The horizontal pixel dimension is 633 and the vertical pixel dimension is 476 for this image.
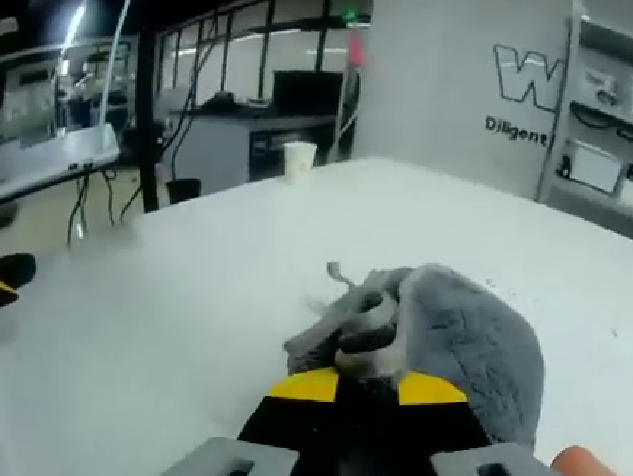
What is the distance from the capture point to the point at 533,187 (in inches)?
79.01

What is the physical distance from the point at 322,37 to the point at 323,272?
3.59 m

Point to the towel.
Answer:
[472, 339]

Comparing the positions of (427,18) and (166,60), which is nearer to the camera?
(427,18)

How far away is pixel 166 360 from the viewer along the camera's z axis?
22.9cm

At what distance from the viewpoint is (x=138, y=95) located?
449 mm

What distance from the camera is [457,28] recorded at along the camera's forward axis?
190.7 centimetres

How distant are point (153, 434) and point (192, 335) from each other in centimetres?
10.8

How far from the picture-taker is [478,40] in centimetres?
185.6

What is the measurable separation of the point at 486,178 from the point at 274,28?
3.29 meters

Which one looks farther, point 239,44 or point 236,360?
point 239,44

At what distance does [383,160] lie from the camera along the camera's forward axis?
96.7 centimetres

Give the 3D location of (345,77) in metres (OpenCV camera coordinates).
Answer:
(0.215, -1.355, 2.350)

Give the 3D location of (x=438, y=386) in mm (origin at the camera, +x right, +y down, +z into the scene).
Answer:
(37, 48, 84)

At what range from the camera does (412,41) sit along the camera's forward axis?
2.14 m

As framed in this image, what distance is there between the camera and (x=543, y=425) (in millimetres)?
166

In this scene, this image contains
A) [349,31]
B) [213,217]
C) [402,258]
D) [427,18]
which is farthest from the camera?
[349,31]

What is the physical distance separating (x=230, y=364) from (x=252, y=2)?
4833mm
